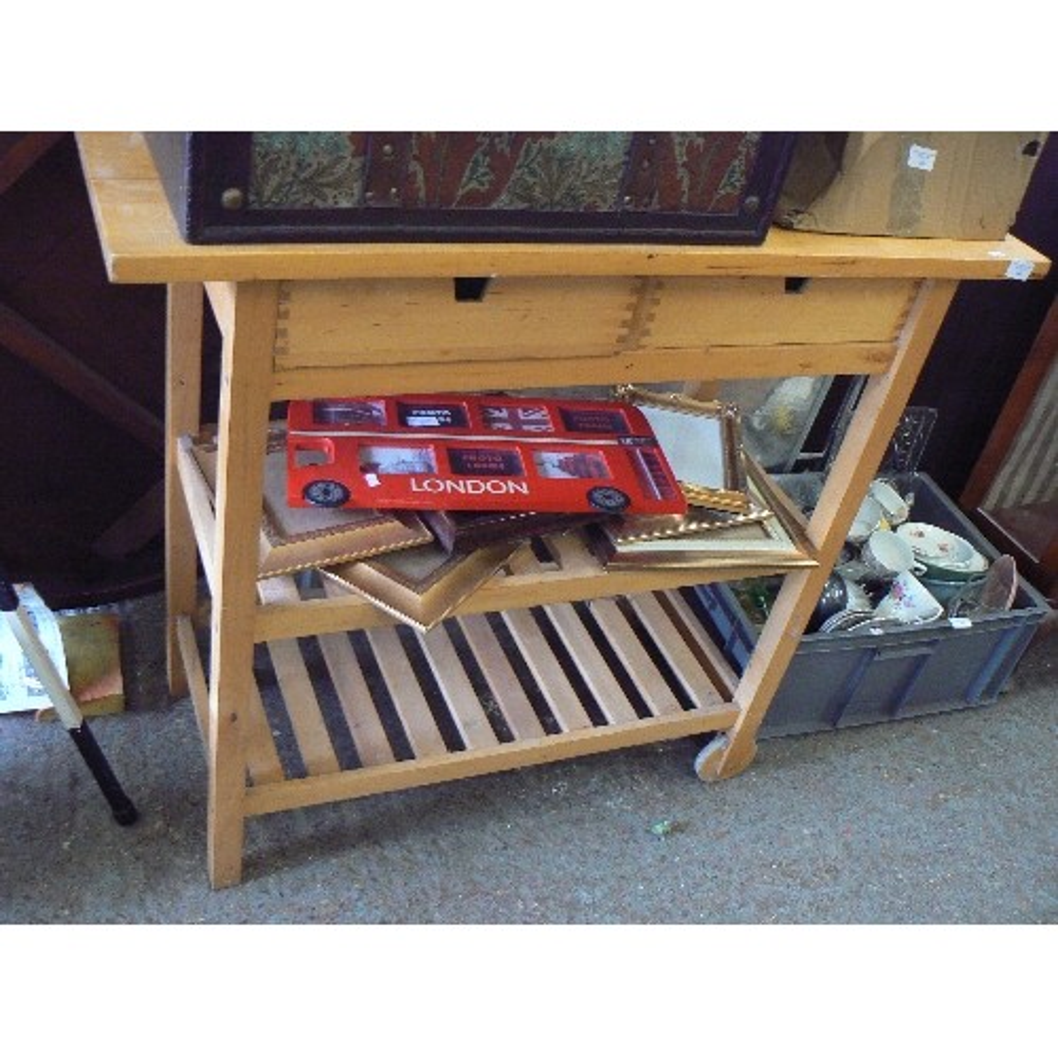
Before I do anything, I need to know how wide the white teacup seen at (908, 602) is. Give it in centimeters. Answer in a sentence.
The white teacup seen at (908, 602) has a width of 8 cm.
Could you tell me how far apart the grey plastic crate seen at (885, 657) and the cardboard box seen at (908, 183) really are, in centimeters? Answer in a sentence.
From the grey plastic crate seen at (885, 657) to the cardboard box seen at (908, 183) it is 83 cm.
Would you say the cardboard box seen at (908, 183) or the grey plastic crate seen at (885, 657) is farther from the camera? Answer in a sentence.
Between the cardboard box seen at (908, 183) and the grey plastic crate seen at (885, 657), the more distant from the lens is the grey plastic crate.
